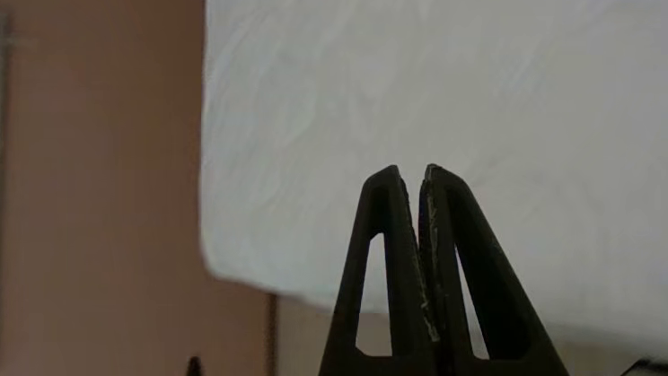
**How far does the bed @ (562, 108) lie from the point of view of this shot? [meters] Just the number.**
0.598

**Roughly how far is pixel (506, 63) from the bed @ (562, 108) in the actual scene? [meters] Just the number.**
0.106

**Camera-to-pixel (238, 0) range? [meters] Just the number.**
1.464

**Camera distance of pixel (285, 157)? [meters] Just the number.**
1.166

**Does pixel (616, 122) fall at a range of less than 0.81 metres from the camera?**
Yes.

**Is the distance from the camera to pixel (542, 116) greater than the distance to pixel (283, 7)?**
No.

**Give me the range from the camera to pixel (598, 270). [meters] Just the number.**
0.546

